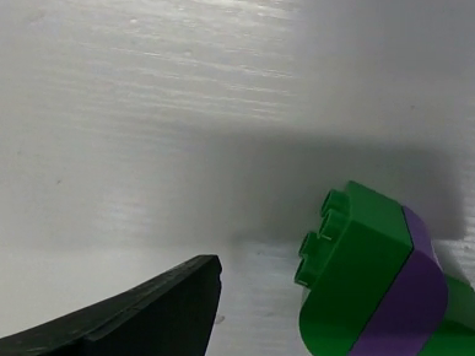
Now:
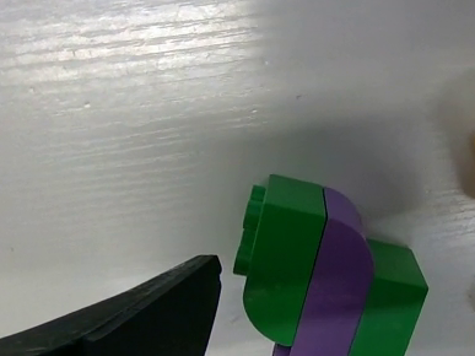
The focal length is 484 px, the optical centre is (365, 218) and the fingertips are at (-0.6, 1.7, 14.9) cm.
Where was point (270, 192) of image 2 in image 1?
[354, 204]
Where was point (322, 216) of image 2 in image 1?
[407, 245]
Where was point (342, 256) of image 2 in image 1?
[417, 289]
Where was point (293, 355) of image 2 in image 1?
out of view
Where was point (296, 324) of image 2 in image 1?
[348, 349]
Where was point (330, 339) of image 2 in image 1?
out of view
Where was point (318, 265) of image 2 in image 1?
[389, 294]
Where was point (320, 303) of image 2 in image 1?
[380, 333]
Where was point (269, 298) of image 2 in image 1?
[327, 317]
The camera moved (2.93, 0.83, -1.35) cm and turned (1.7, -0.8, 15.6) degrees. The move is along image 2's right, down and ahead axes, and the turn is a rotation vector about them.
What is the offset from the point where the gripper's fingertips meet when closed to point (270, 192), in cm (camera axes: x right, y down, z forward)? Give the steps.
Match in image 1: (354, 204)
Lens distortion: small
With the camera's turn undone = (354, 204) rotated by (-1.7, 0.8, -15.6) degrees = (359, 221)
Shift in x = 359 − 270 = 89 px
Pixels from centre = 359 − 365 = -6 px
Depth = (focal length × move right − pixels from centre × move ahead) / shift = (484 × 2.93 − (-6) × (-1.35)) / 89 = (1418.12 − 8.1) / 89 = 1410.02 / 89 = 15.8 cm
Right of the camera = (x − centre x) × depth / focal length = (270 − 365) × 15.8 / 484 = -3.1 cm
Down from the camera = (y − centre y) × depth / focal length = (192 − 218) × 15.8 / 484 = -0.8 cm
From the fingertips = (right, down, depth) − fingertips = (-3.1, -0.8, 15.8) − (-0.6, 1.7, 14.9) = (-2.5, -2.5, 0.9) cm
If I closed now, would that point be between the fingertips? no
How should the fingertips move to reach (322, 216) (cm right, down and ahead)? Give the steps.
Match in image 1: (407, 245)
Lens distortion: small
With the camera's turn undone = (407, 245) rotated by (-1.7, 0.8, -15.6) degrees = (421, 246)
Shift in x = 421 − 322 = 99 px
Pixels from centre = 421 − 365 = 56 px
Depth = (focal length × move right − pixels from centre × move ahead) / shift = (484 × 2.93 − 56 × (-1.35)) / 99 = (1418.12 − (-75.6)) / 99 = 1493.72 / 99 = 15.1 cm
Right of the camera = (x − centre x) × depth / focal length = (322 − 365) × 15.1 / 484 = -1.3 cm
Down from the camera = (y − centre y) × depth / focal length = (216 − 218) × 15.1 / 484 = -0.1 cm
From the fingertips = (right, down, depth) − fingertips = (-1.3, -0.1, 15.1) − (-0.6, 1.7, 14.9) = (-0.7, -1.8, 0.2) cm
If I closed now, would that point be between the fingertips? maybe
